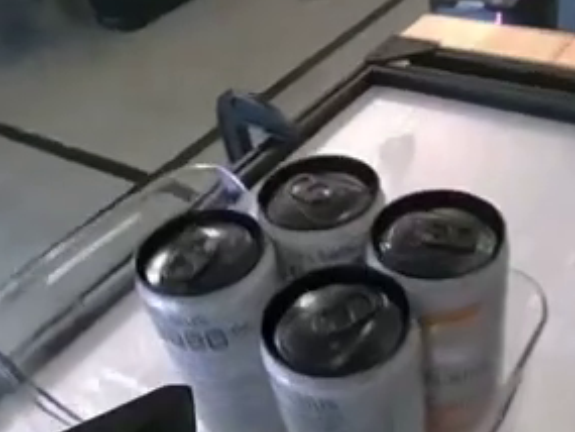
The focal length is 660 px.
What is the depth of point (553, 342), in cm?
42.5
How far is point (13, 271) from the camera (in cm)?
199.7
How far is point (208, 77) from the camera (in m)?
2.876
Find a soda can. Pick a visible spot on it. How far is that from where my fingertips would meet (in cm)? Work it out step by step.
Where the fingertips would meet: at (438, 418), depth ≈ 11.0 cm
Soda can: at (438, 247), depth ≈ 25.9 cm
Forward = object depth - fingertip depth = 25.9 - 11.0 = 14.9 cm
Right of the fingertips ≈ 1.4 cm
Down from the fingertips ≈ -4.2 cm
Straight-line distance = sqrt(forward^2 + right^2 + down^2) = sqrt(14.9^2 + 1.4^2 + (-4.2)^2) = 15.5 cm
